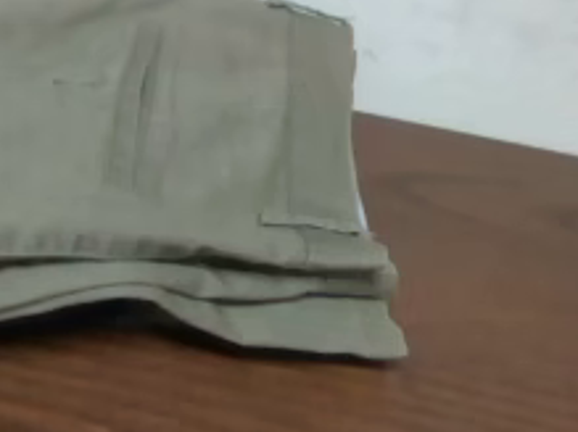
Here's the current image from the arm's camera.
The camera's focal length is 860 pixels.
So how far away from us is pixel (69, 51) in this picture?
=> 16.8 in.
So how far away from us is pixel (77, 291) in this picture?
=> 12.9 in.
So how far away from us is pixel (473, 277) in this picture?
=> 18.0 in.
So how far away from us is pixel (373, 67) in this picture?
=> 23.9 in.
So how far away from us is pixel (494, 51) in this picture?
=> 23.3 in.
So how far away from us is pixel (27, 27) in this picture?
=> 17.1 in.
